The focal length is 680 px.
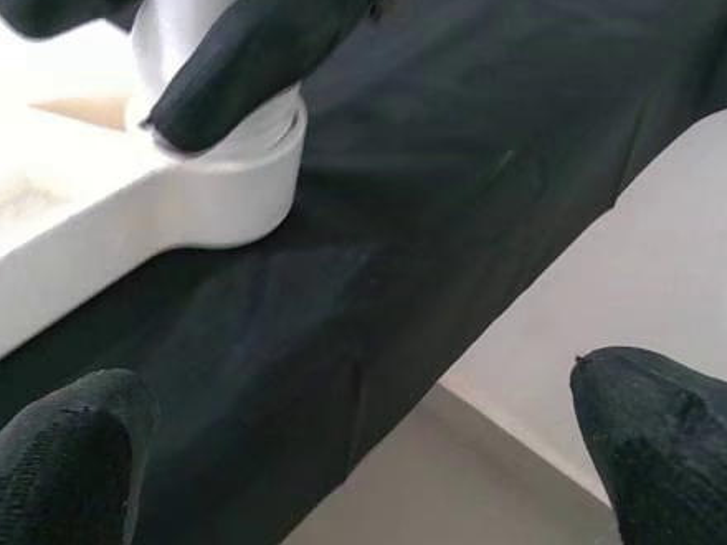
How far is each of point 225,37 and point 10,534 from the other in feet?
0.40

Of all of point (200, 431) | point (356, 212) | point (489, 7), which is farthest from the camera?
point (489, 7)

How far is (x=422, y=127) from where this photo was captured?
0.31m

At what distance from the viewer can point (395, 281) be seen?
0.26 m

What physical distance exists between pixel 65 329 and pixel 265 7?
0.12 metres

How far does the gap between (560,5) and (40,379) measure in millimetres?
357

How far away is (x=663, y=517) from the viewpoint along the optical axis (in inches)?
3.01

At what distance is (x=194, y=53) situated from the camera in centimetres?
16.1

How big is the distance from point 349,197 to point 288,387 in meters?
0.09

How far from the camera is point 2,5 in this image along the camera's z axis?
162mm

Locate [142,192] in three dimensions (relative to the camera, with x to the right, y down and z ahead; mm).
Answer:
(-67, -24, 204)

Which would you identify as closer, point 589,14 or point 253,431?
point 253,431

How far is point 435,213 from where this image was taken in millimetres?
279

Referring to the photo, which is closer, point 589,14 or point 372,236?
point 372,236

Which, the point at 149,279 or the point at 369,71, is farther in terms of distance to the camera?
the point at 369,71

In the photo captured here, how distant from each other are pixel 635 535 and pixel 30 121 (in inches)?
8.05

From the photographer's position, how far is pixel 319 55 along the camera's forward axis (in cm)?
17.5

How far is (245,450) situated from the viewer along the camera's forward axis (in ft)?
0.66

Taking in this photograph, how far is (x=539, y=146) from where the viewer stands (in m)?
0.33

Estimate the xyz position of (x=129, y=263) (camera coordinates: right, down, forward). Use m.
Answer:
(-0.077, -0.003, 0.219)

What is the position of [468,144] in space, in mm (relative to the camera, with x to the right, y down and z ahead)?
(47, -57, 308)

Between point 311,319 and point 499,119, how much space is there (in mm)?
155

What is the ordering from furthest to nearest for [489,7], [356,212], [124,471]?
1. [489,7]
2. [356,212]
3. [124,471]
